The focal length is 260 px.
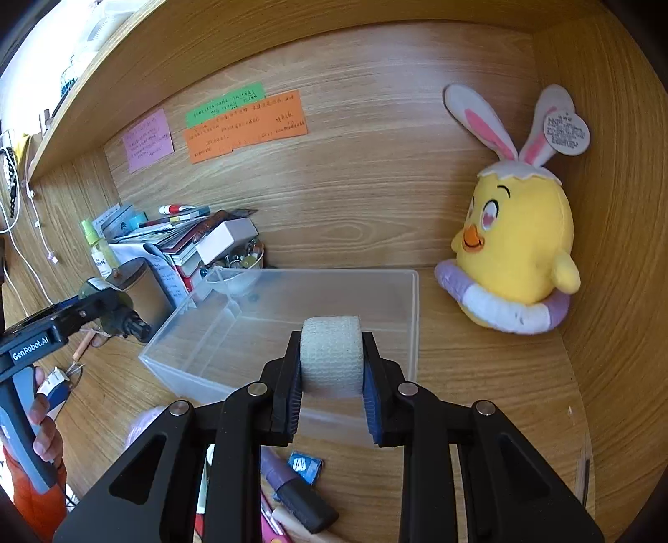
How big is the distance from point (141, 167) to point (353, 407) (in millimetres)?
543

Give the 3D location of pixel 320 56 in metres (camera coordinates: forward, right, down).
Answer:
(0.232, -0.011, -0.273)

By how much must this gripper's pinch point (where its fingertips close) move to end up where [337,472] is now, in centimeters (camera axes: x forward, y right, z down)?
(4.1, 0.6, 12.5)

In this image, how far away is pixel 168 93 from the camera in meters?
0.251

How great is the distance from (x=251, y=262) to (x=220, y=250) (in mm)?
51

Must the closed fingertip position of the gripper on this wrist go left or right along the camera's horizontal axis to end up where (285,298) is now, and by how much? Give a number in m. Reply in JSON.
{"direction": "left", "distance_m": 0.055}

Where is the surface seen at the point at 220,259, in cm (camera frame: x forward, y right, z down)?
(37.2, -16.6, -2.7)

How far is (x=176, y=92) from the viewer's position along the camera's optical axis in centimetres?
27.8

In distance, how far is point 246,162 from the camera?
345 millimetres

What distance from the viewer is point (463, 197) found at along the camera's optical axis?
0.996 ft

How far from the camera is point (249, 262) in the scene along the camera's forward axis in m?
0.363

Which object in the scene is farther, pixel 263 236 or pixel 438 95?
pixel 263 236

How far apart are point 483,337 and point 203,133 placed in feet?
1.579

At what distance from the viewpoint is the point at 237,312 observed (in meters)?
0.352

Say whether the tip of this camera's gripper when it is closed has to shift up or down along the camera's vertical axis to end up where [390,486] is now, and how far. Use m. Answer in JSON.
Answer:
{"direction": "down", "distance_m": 0.130}

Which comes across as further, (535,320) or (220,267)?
(220,267)

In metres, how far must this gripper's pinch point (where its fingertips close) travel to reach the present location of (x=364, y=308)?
0.172

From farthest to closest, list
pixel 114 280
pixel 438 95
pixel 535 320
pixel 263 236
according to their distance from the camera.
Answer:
pixel 263 236, pixel 114 280, pixel 438 95, pixel 535 320

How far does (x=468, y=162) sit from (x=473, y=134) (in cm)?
4.2

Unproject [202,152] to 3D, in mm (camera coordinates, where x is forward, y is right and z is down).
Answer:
(345, -203, -200)

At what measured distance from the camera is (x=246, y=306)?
0.352 m

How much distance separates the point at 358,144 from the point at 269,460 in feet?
1.159

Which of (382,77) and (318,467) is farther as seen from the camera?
(382,77)

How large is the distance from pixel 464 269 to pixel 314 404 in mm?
198

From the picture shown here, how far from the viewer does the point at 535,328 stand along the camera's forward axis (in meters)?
0.166

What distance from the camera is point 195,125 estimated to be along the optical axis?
317 mm

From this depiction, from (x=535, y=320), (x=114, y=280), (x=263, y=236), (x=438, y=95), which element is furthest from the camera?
(x=263, y=236)
